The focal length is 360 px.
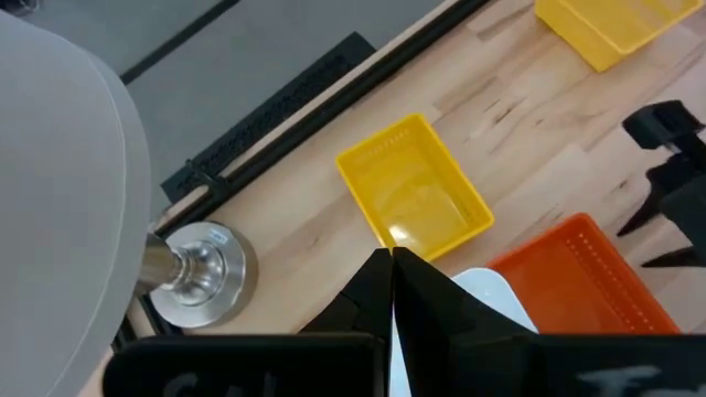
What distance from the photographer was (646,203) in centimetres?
29.9

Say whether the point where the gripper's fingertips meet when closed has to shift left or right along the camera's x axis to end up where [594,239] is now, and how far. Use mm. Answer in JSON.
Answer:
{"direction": "right", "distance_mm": 222}

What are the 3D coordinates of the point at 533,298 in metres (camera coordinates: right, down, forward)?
(0.196, 0.106, 0.393)

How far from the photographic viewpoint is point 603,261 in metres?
0.35

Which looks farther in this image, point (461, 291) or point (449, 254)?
point (449, 254)

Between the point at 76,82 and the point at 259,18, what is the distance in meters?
1.73

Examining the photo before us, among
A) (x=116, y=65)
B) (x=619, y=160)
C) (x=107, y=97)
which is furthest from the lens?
(x=116, y=65)

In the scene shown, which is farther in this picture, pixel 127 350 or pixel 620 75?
pixel 620 75

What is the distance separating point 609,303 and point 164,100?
1827mm

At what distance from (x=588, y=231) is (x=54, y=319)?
414 mm

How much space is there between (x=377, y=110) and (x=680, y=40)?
397 mm

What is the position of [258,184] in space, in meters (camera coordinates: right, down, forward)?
(-0.135, -0.025, 0.495)

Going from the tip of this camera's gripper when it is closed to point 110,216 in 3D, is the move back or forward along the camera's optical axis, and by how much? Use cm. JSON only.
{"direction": "forward", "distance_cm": 7.4}

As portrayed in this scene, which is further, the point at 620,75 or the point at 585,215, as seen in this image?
the point at 620,75

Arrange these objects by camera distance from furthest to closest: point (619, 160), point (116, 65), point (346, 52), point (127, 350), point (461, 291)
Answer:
point (116, 65)
point (346, 52)
point (619, 160)
point (461, 291)
point (127, 350)

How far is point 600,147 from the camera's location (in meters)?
0.43

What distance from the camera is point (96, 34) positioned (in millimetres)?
1864

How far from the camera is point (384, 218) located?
45.1cm

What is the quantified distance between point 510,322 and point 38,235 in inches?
8.76

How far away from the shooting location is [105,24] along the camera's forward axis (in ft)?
6.15

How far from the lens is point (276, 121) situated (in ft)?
2.77

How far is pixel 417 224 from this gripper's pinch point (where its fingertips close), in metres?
0.34

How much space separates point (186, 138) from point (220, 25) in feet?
1.99

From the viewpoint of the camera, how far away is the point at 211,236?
44.6 centimetres

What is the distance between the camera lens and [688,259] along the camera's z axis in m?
0.28

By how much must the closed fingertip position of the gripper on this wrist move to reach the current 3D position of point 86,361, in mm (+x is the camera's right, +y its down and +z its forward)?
(-146, 61, 68)

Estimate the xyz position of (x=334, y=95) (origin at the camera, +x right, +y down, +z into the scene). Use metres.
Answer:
(-0.030, -0.148, 0.492)
